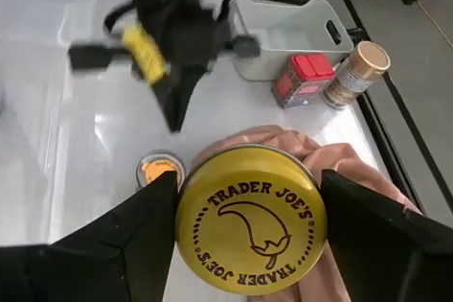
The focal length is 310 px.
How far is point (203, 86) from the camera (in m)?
0.497
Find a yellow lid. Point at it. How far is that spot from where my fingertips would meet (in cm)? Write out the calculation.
Where the fingertips would meet: pixel (253, 183), depth ≈ 10.9 cm
Yellow lid: pixel (251, 219), depth ≈ 9.3 cm
Forward = object depth − fingertip depth = 9.3 − 10.9 = -1.6 cm
Right of the fingertips ≈ -0.2 cm
Down from the fingertips ≈ 0.8 cm
Distance = √(forward² + right² + down²) = √((-1.6)² + (-0.2)² + 0.8²) = 1.8 cm
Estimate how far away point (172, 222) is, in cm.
9.2
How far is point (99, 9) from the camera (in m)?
0.517
